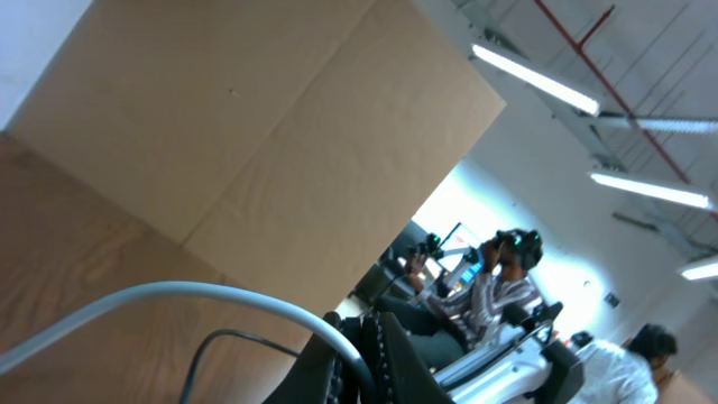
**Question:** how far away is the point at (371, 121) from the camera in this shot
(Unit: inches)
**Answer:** 34.2

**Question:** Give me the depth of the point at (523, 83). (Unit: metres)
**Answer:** 3.563

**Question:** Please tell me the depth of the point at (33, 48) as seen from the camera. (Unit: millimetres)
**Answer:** 673

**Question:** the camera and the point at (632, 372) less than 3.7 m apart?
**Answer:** yes

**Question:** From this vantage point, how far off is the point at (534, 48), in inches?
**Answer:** 122.7

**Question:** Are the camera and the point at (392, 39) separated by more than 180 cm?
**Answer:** no

